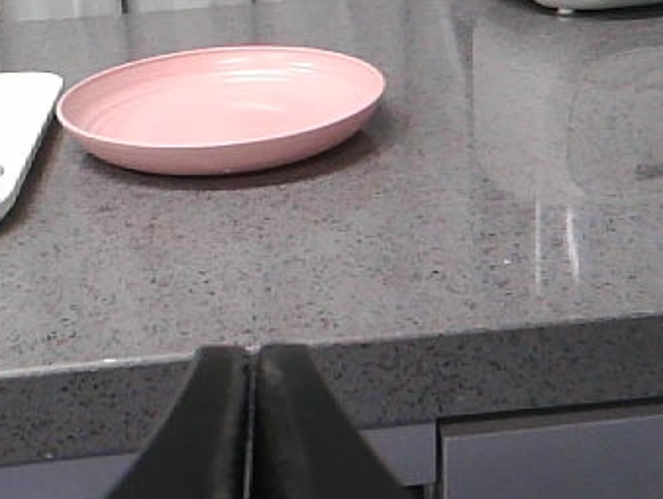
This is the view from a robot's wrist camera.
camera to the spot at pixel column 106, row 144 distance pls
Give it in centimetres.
51.5
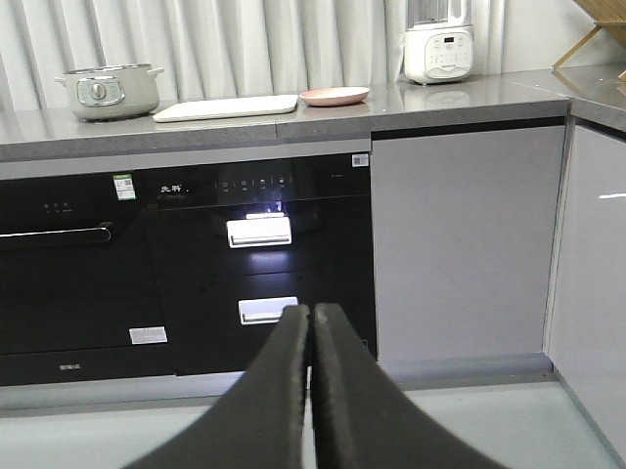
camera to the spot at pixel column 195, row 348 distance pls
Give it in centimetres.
141.1
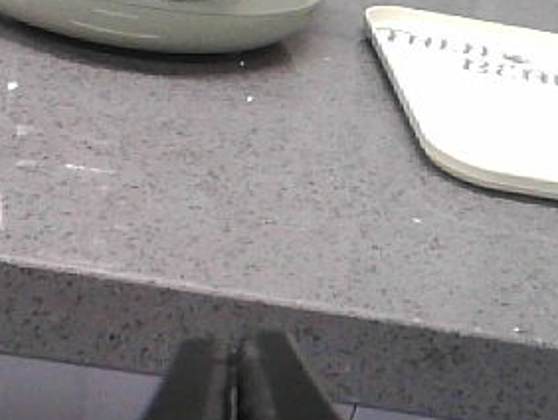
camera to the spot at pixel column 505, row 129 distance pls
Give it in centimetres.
54.6
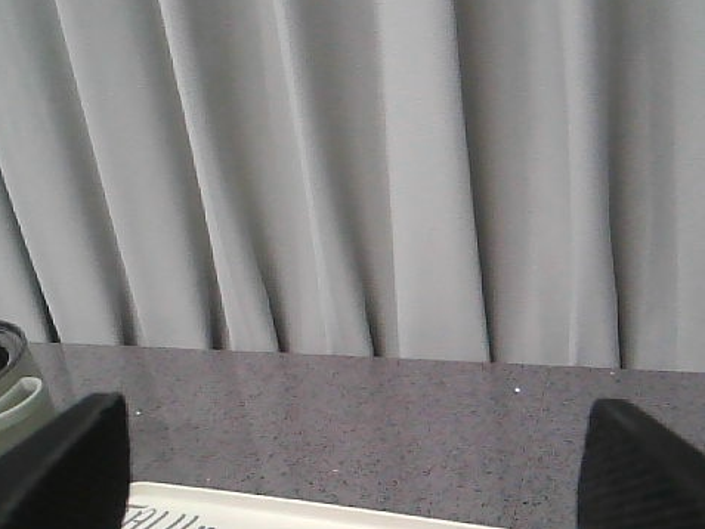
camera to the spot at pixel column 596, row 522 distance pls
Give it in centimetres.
11.4
